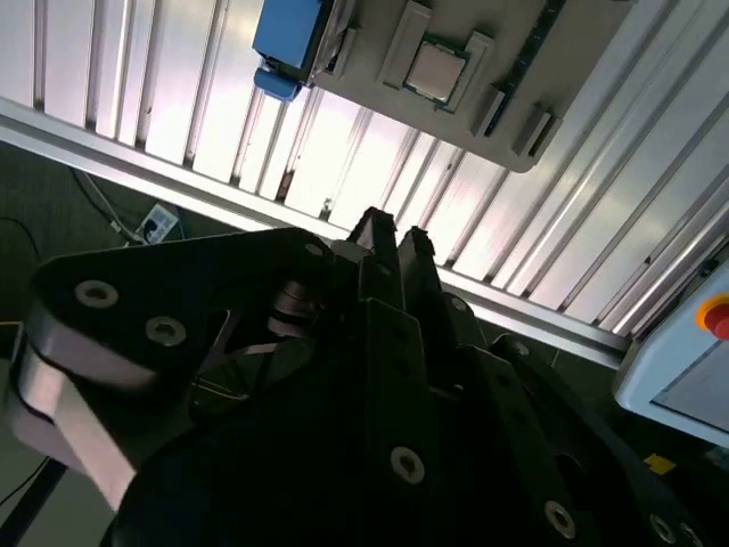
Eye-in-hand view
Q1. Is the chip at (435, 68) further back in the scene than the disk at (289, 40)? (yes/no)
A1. Yes.

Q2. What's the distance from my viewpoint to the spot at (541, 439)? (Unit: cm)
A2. Approx. 8.2 cm.

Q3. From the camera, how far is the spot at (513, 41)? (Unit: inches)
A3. Approx. 12.1 in.

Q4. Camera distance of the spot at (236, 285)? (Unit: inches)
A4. Approx. 3.6 in.

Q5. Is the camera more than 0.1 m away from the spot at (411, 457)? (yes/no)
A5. No.

